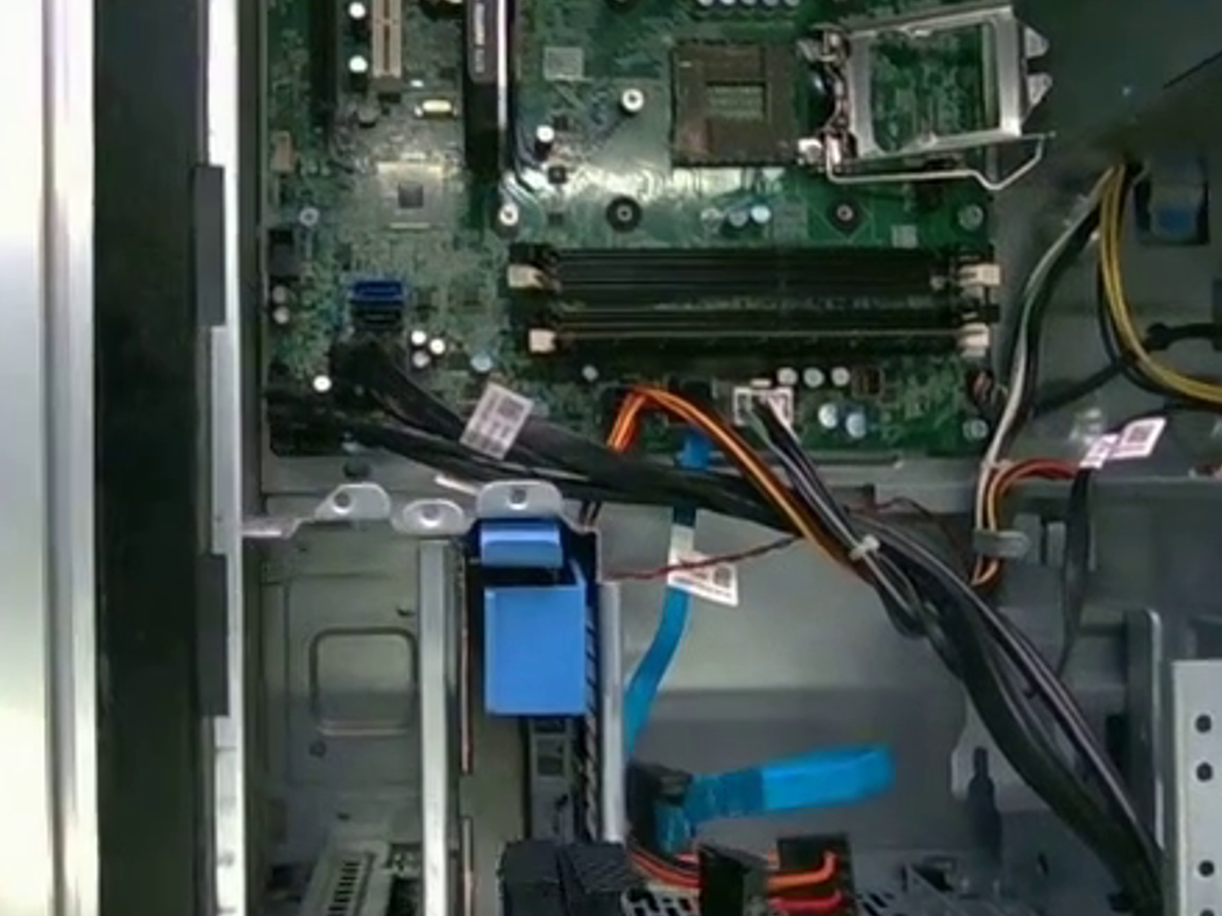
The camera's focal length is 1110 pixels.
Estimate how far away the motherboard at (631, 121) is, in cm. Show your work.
Real size: about 24.1 cm
Edge pixels: (267, 116), (994, 126)
Apparent size = sqrt((994 - 267)^2 + (126 - 116)^2) = 727 px
Depth = focal length * real size / apparent size = 1110 * 24.1 / 727 = 36.8 cm
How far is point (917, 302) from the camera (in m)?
0.360
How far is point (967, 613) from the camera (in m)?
0.296
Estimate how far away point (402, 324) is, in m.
0.362
